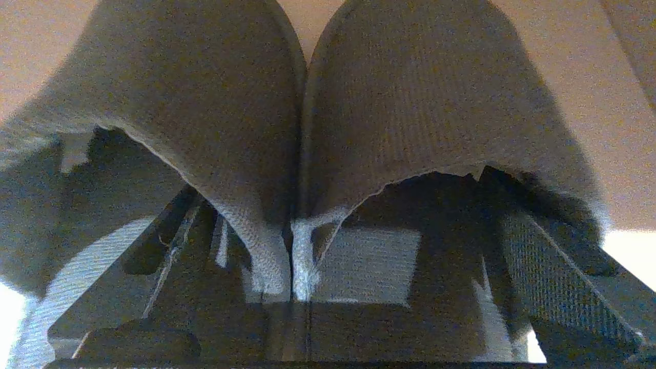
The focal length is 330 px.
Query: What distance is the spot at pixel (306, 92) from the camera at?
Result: about 6.0 inches
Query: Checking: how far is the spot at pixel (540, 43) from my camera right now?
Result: about 7.3 inches
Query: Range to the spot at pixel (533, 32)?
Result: about 7.4 inches
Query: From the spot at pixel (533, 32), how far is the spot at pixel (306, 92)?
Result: about 5.6 inches
